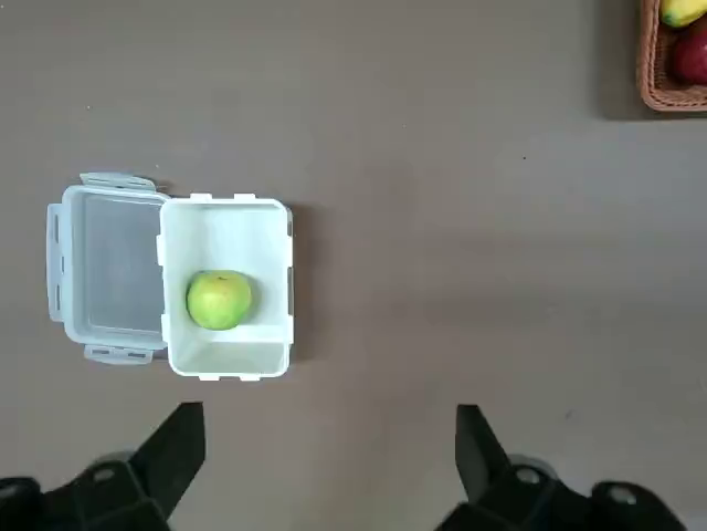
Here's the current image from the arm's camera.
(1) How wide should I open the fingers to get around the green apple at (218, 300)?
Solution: 0.081 m
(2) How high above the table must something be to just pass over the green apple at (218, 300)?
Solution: 0.081 m
